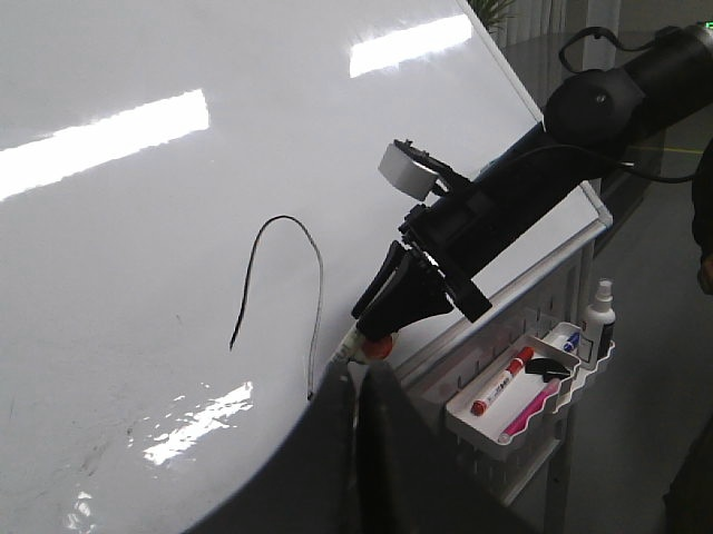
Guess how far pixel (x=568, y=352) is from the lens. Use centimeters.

80.0 cm

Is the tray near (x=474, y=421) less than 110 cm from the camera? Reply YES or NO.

YES

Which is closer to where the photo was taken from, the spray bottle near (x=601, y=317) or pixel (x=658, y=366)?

The spray bottle near (x=601, y=317)

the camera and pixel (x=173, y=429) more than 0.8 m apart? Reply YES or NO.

NO

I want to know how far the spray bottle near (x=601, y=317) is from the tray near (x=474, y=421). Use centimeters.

24.3 cm

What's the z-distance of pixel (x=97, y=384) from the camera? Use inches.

14.5 in

